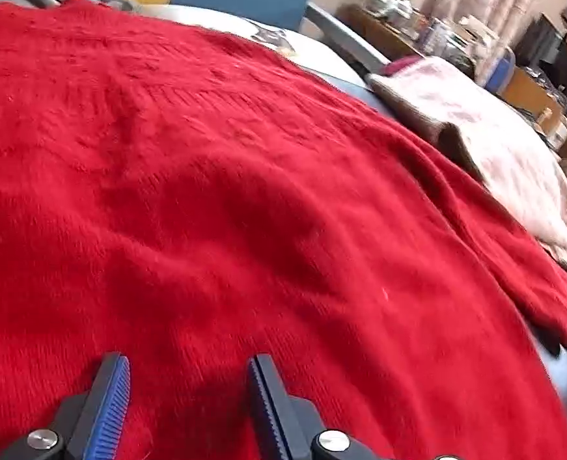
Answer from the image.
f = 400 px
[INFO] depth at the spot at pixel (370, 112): 14.6 inches
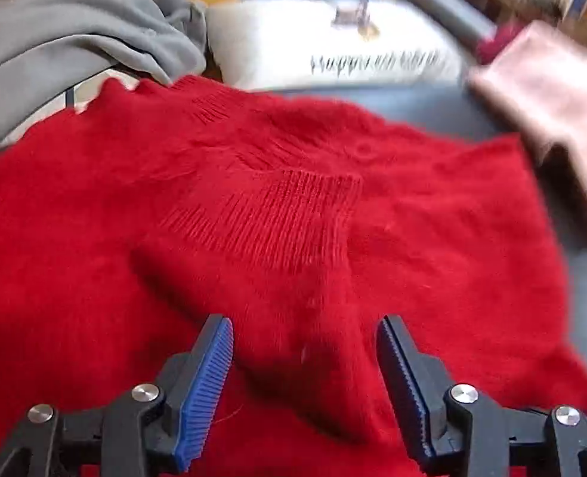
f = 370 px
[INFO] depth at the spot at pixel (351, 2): 24.2 inches
